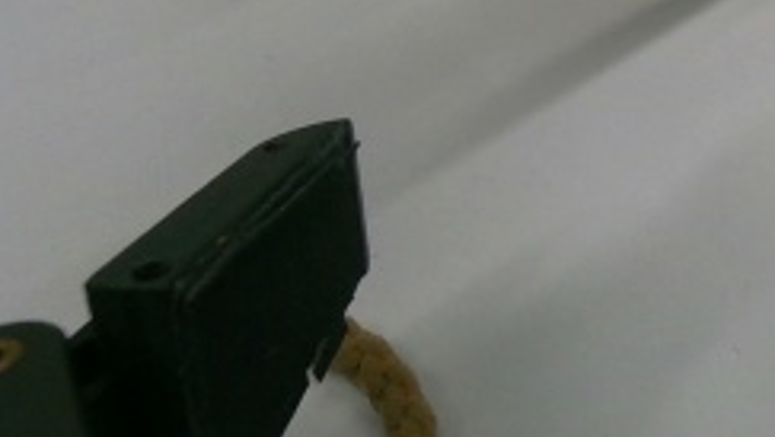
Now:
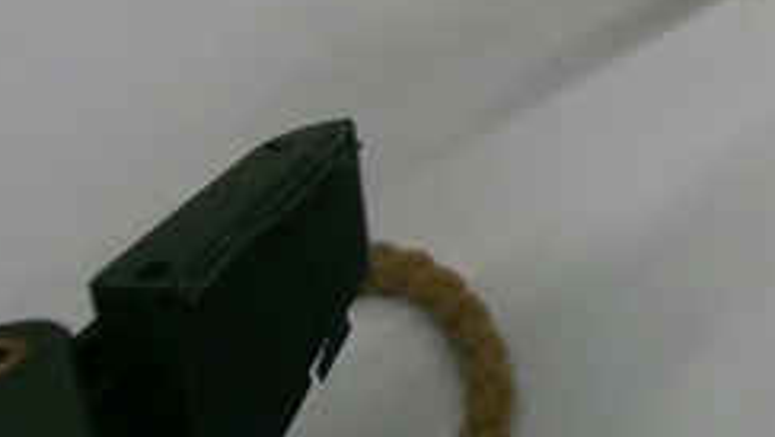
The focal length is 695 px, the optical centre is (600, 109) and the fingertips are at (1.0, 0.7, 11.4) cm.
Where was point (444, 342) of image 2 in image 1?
[368, 415]
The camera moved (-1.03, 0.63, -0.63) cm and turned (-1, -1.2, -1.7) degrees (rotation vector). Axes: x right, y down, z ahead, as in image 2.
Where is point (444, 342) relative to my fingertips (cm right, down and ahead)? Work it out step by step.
Same point in image 1: (368, 415)
Lens distortion: small
Corrected for the turn = (368, 415) rotated by (1, 1.2, 1.7) degrees = (377, 392)
Parallax in x = 377 - 444 = -67 px
Pixels from centre = 377 - 600 = -223 px
Depth = (focal length * move right - pixels from centre * move ahead) / parallax = (695 * (-1.03) - (-223) * (-0.63)) / (-67) = (-715.85 - 140.49) / (-67) = -856.34 / (-67) = 12.8 cm
Right of the camera = (x - centre x) * depth / focal length = (444 - 600) * 12.8 / 695 = -2.9 cm
Down from the camera = (y - centre y) * depth / focal length = (342 - 109) * 12.8 / 695 = 4.3 cm
From the fingertips = (right, down, depth) - fingertips = (-2.9, 4.3, 12.8) - (1.0, 0.7, 11.4) = (-3.9, 3.6, 1.4) cm
Between the fingers? no
